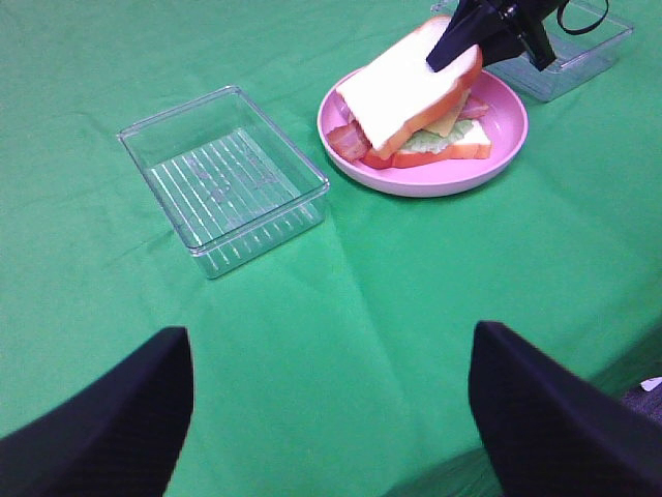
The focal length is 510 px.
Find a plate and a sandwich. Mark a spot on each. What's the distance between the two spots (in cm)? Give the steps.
Plate: at (451, 176), depth ≈ 50.0 cm
Sandwich: at (408, 123), depth ≈ 47.5 cm
Offset across the image ≈ 6.6 cm
Depth offset = 50.0 − 47.5 = 2.5 cm
Total distance = √(offset across the image² + depth offset²) = √(6.6² + 2.5²) = 7.1 cm
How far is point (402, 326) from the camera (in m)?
0.402
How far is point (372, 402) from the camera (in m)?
0.365
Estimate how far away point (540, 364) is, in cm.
9.6
